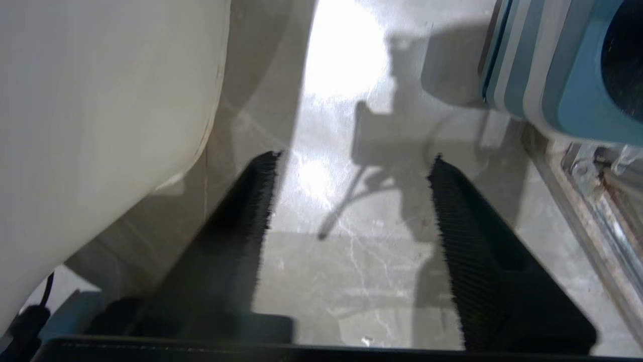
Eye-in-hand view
- distance camera to the spot at (x=450, y=26) (cm): 30.5
- 3D dist the spot at (x=392, y=96) to the spot at (x=130, y=262) (cm): 40.3
- camera-to-spot at (x=91, y=102) distance (cm): 18.9
- farther from camera (the spot at (x=164, y=139) vs the spot at (x=392, y=96)): spot at (x=392, y=96)
